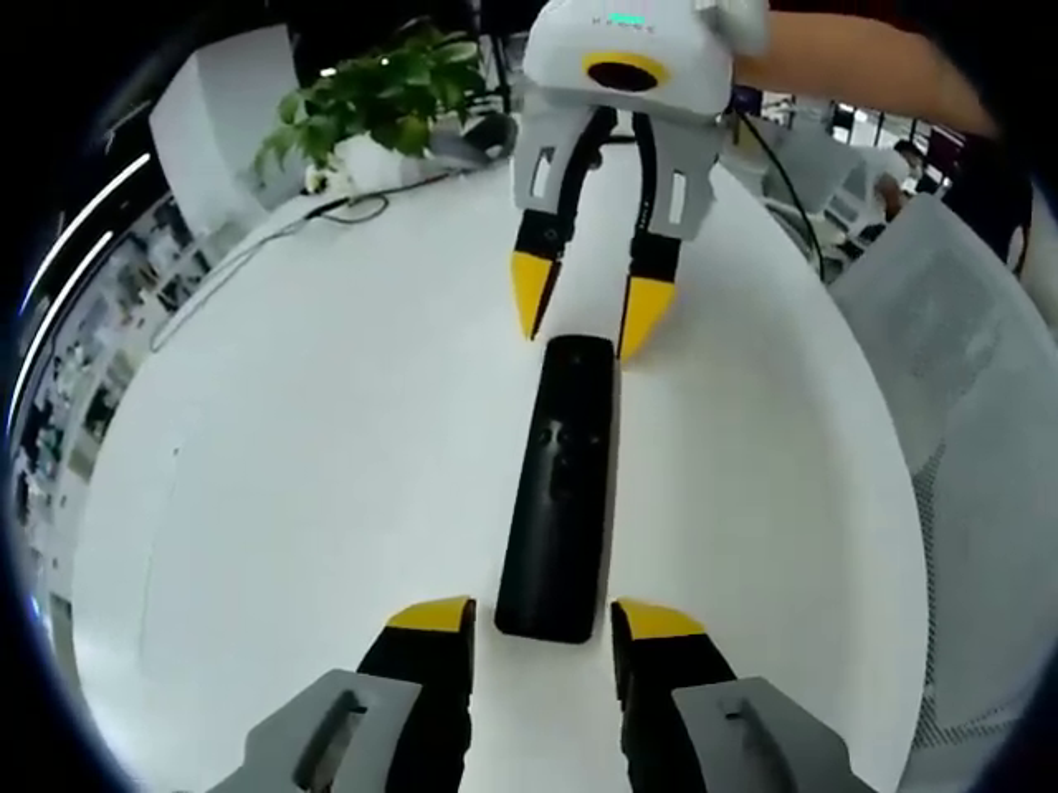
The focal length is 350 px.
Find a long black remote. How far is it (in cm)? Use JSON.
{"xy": [549, 585], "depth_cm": 12.6}
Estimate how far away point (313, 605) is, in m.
0.135
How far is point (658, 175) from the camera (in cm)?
12.8
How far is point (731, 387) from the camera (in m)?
0.184
